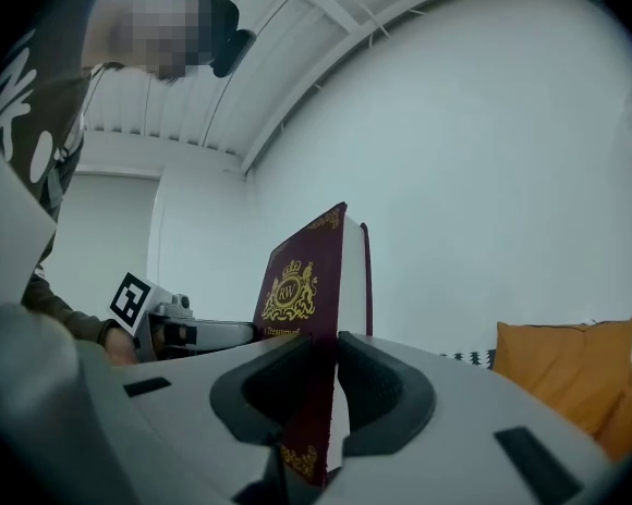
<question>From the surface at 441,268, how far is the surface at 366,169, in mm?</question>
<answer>631 mm</answer>
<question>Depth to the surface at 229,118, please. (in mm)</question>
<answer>1304 mm</answer>
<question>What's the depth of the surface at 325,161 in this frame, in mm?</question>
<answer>1042 mm</answer>
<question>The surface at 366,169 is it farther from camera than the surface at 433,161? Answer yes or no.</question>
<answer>yes</answer>
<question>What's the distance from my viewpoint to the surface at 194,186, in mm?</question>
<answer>1448 mm</answer>
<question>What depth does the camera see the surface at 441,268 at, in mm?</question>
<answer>560 mm</answer>
